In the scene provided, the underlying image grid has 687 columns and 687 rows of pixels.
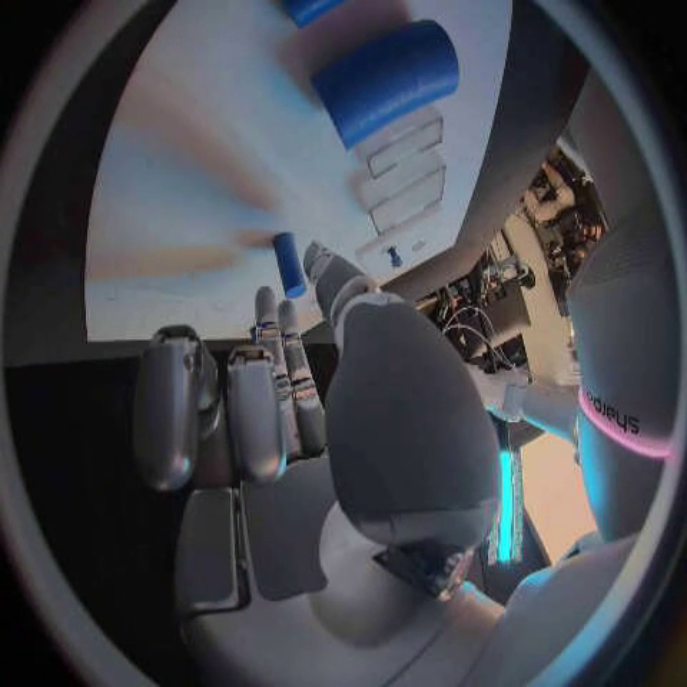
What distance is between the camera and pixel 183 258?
0.111 meters

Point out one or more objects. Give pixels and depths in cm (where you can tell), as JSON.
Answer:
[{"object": "short blue peg", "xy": [286, 264], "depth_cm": 12.8}, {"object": "thick cylinder", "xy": [388, 79]}]

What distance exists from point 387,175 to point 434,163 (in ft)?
0.125

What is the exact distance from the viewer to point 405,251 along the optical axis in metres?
0.248

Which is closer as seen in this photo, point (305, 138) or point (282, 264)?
point (305, 138)

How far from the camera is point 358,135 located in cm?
6.3

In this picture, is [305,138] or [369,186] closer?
[305,138]

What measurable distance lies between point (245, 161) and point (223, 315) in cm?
16.8

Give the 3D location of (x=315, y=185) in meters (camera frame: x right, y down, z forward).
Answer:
(-0.015, -0.086, 0.115)

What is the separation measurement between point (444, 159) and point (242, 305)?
240 mm

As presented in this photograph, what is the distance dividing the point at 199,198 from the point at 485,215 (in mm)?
380

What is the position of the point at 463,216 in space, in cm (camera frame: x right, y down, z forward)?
(18.0, -14.5, 22.2)

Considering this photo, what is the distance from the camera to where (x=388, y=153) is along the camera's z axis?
97 mm

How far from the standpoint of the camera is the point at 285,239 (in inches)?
5.26

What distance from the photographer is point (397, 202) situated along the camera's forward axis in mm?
134

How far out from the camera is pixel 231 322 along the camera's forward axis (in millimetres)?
236

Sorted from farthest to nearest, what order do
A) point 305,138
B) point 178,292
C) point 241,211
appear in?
point 178,292 > point 241,211 > point 305,138

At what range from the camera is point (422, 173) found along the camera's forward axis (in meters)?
0.113
